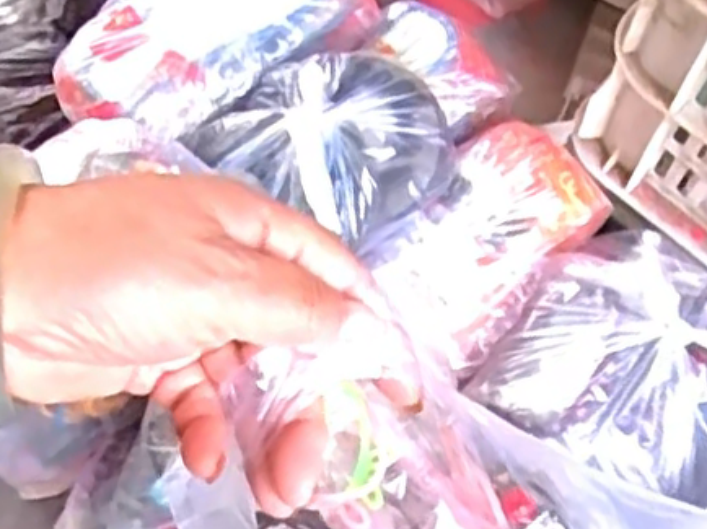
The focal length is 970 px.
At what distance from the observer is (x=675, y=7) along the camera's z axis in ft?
1.51

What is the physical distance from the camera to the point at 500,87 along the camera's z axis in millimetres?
589

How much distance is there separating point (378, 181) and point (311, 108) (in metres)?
0.05

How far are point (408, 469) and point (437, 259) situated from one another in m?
0.17

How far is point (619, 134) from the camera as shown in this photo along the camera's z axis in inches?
22.63

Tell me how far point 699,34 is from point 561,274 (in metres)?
0.16

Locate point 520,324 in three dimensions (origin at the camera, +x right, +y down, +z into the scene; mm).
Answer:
(92, 33, 540)

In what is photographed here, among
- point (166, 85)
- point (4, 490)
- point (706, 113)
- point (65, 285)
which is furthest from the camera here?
point (4, 490)

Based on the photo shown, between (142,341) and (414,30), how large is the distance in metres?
0.40

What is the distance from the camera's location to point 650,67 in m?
0.51

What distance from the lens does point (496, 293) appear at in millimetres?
543

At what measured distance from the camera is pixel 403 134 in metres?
0.53

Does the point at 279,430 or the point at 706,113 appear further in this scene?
the point at 706,113

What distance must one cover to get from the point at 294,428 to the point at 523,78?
0.43m

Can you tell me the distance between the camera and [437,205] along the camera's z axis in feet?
1.82

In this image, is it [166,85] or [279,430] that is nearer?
[279,430]

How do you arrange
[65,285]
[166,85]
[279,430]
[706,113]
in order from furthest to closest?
[166,85], [706,113], [279,430], [65,285]

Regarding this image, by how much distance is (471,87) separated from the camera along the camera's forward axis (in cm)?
58.2

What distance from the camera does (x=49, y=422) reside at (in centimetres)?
48.1

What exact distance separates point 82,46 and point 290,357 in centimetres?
33.5

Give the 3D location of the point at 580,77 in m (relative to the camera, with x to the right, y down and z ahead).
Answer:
(0.149, -0.123, 0.637)

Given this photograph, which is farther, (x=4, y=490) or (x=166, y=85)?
(x=4, y=490)

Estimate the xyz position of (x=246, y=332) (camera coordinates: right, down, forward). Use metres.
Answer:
(-0.028, 0.018, 0.252)
